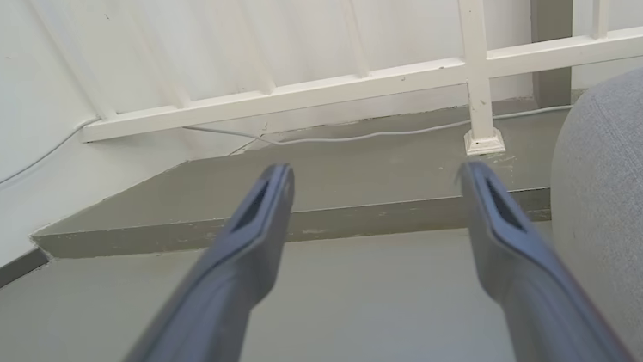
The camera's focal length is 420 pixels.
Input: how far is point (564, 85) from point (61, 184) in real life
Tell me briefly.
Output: It comes to 45.3 inches.
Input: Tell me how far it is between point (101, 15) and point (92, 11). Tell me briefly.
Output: I get 0.7 inches.
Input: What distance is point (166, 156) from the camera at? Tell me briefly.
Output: About 43.5 inches from the camera.
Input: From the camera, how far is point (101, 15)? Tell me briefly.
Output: I'd say 35.4 inches.
